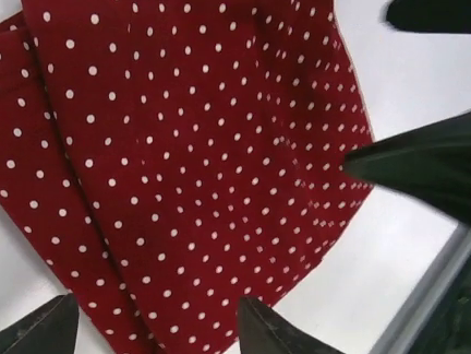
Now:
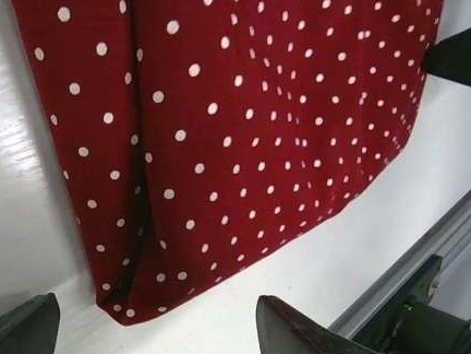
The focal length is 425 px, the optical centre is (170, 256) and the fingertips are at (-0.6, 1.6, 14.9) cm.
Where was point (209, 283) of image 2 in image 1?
out of view
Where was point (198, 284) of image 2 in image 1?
out of view
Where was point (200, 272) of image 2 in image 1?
[198, 352]
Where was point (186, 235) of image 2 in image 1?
[174, 334]
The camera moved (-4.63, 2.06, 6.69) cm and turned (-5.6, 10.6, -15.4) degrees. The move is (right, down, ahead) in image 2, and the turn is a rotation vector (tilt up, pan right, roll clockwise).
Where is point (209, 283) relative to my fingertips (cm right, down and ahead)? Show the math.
Match in image 1: out of view, so can't triangulate
Depth by eye ≈ 16.8 cm
Right of the camera = (x - centre x) * depth / focal length = (209 - 170) * 16.8 / 425 = 1.5 cm
Down from the camera = (y - centre y) * depth / focal length = (283 - 256) * 16.8 / 425 = 1.1 cm
From the fingertips = (right, down, depth) - fingertips = (1.5, 1.1, 16.8) - (-0.6, 1.6, 14.9) = (2.1, -0.5, 1.9) cm
Between the fingers? no
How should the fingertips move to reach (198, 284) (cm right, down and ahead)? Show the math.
Match in image 1: out of view, so can't triangulate
Depth by eye ≈ 16.3 cm
Right of the camera = (x - centre x) * depth / focal length = (198 - 170) * 16.3 / 425 = 1.1 cm
Down from the camera = (y - centre y) * depth / focal length = (284 - 256) * 16.3 / 425 = 1.1 cm
From the fingertips = (right, down, depth) - fingertips = (1.1, 1.1, 16.3) - (-0.6, 1.6, 14.9) = (1.7, -0.5, 1.4) cm
Between the fingers? maybe
